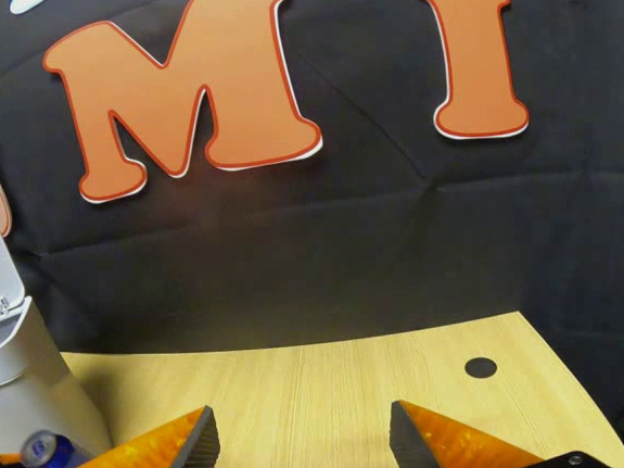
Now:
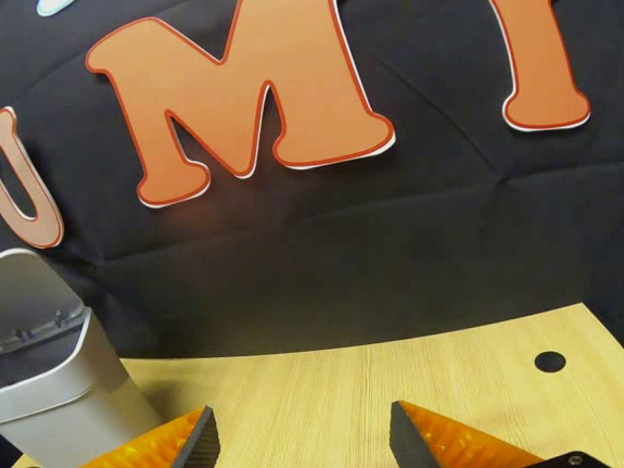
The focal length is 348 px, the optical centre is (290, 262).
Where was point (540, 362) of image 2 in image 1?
[471, 367]
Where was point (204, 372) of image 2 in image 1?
[142, 368]
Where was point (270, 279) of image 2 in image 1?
[201, 277]
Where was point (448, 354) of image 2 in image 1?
[378, 357]
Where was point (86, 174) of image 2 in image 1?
[36, 169]
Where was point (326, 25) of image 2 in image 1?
[264, 33]
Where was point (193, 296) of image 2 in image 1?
[130, 292]
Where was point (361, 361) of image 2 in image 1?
[294, 361]
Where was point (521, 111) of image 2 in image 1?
[452, 119]
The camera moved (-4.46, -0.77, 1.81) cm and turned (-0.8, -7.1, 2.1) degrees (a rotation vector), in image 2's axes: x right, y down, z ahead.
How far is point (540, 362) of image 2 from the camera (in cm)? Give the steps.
Same point in image 1: (471, 367)
Lens distortion: too large to triangulate
Depth by eye ≈ 46.9 cm
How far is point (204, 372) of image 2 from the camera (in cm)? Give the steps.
Same point in image 1: (142, 368)
Lens distortion: too large to triangulate
Depth by eye ≈ 69.9 cm
